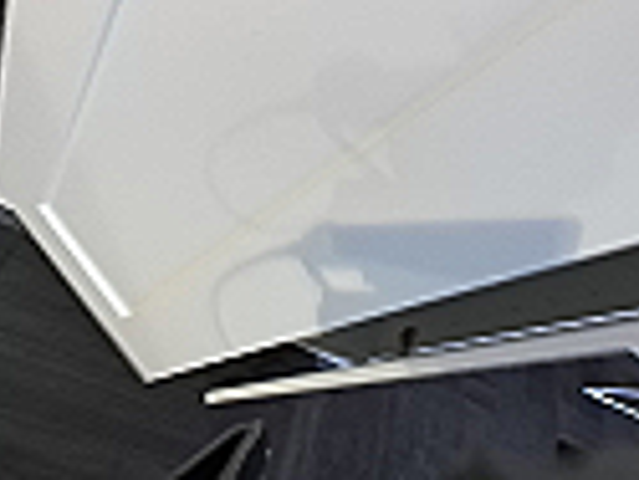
What's the depth of point (483,421) in this frame? [meters] Number only. 1.28
depth from camera for point (569,416)
[meters] Number only. 1.55
Please report the distance between the lens and point (12,365). [meters] Number only. 0.69
How do point (58,365) and point (401,451) compare, which is closer to the camera? point (58,365)
Would you say point (575,380) lies more than 2.5 m from where the camera is? Nope
What's the depth of point (462,431) in this frame? [meters] Number only. 1.21
how far apart point (462,431) and point (569,416)
[meters] Number only. 0.60
Estimate the true distance between point (12,365) and point (483,421). [meters] Number only. 1.14
